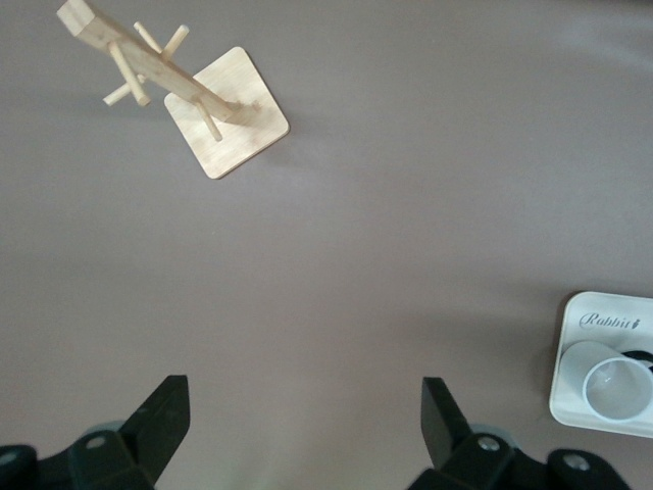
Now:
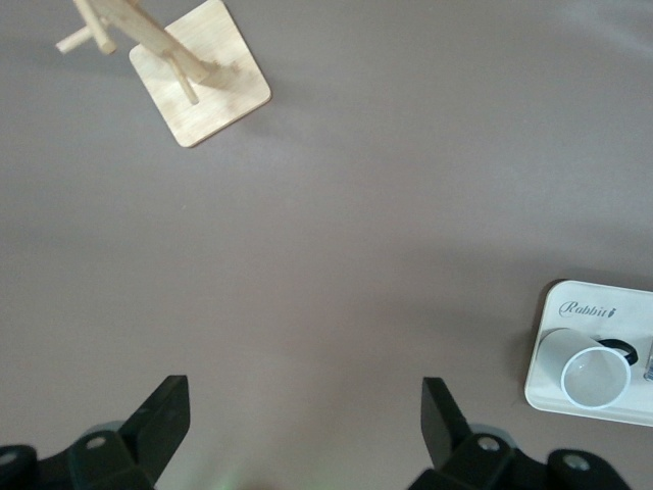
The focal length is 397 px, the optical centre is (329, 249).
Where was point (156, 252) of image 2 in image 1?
[189, 275]
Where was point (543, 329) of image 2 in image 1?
[564, 341]
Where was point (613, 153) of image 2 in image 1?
[624, 165]
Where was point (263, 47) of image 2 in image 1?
[281, 86]
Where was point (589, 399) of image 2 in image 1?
[614, 413]
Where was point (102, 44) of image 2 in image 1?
[139, 98]
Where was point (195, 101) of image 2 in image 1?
[219, 138]
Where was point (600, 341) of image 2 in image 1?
[624, 353]
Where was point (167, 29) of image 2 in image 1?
[196, 77]
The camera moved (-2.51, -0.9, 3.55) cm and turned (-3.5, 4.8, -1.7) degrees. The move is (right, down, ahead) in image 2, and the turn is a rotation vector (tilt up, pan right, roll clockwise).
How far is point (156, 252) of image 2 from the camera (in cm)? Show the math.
In image 1: (189, 275)
Lens distortion: small
With the camera's turn undone = (189, 275) rotated by (3.5, -4.8, 1.7) degrees = (150, 246)
Parallax in x = 150 − 156 = -6 px, too small to triangulate
Estimated depth ≈ 63.3 cm
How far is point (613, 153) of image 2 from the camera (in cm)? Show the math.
In image 1: (624, 165)
Lens distortion: small
With the camera's turn undone = (624, 165) rotated by (3.5, -4.8, 1.7) degrees = (581, 153)
Parallax in x = 581 − 613 = -32 px
Pixels from centre = 581 − 329 = 252 px
Depth = (focal length × move right − pixels from centre × move ahead) / parallax = (397 × (-2.51) − 252 × 3.55) / (-32) = (-996.47 − 894.6) / (-32) = -1891.07 / (-32) = 59.1 cm
